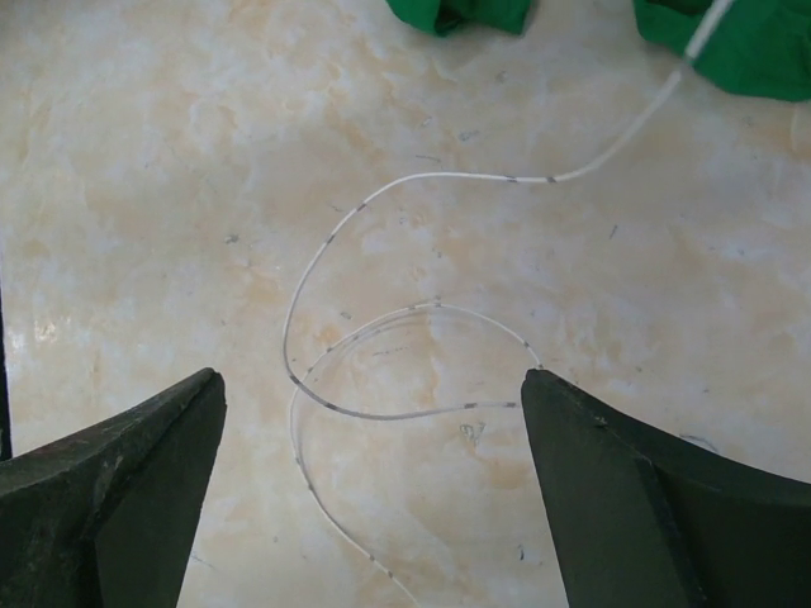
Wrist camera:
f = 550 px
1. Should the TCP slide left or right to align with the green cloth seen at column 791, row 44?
right
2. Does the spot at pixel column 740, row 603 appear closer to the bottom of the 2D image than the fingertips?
yes
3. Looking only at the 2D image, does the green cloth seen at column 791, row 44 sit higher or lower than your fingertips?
higher
